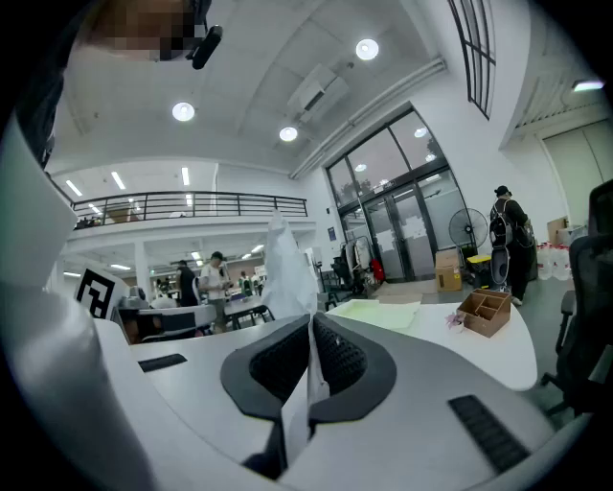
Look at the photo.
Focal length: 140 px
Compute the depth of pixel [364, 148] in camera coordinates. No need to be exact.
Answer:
Around 408 centimeters
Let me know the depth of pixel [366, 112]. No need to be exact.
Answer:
Around 314 centimeters
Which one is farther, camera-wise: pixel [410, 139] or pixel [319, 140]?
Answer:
Pixel [319, 140]
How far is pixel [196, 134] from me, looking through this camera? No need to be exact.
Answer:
Around 335 centimeters
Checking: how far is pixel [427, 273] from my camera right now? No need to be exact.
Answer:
Around 311 centimeters
